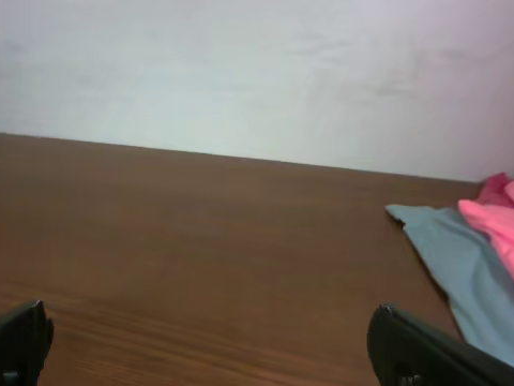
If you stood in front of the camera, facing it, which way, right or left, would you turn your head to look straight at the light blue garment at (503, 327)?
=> left
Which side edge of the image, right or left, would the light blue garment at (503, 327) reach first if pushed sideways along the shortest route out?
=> right
